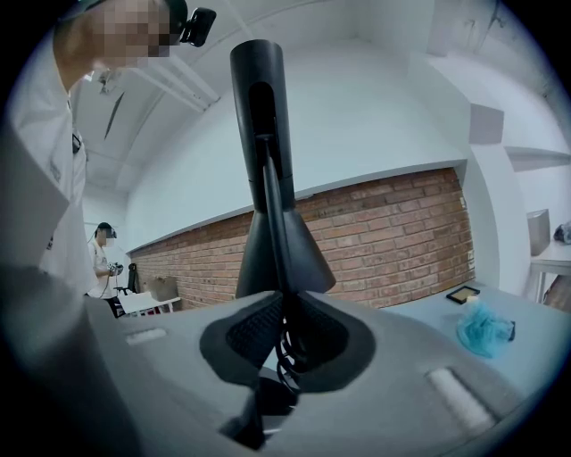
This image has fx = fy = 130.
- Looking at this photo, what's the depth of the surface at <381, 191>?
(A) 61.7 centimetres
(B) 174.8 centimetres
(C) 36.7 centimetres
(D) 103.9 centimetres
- (A) 61.7 centimetres
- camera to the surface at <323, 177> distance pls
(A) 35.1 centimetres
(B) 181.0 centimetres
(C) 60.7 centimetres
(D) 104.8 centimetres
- (C) 60.7 centimetres
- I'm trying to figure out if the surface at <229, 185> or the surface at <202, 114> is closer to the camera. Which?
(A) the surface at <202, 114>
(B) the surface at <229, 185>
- (B) the surface at <229, 185>
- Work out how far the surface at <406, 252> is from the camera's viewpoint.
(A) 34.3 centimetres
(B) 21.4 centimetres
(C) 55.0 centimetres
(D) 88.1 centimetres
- (C) 55.0 centimetres
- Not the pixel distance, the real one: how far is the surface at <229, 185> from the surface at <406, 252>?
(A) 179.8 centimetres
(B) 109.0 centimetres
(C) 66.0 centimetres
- (B) 109.0 centimetres
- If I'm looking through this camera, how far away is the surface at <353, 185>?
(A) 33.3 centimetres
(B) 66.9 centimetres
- (B) 66.9 centimetres
